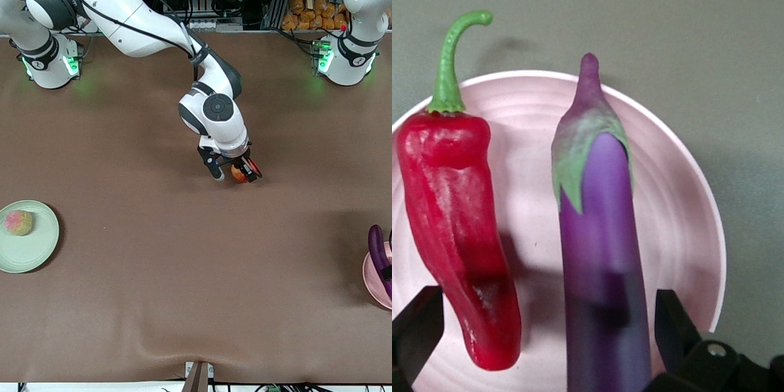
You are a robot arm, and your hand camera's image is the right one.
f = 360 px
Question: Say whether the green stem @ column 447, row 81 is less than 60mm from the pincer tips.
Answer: no

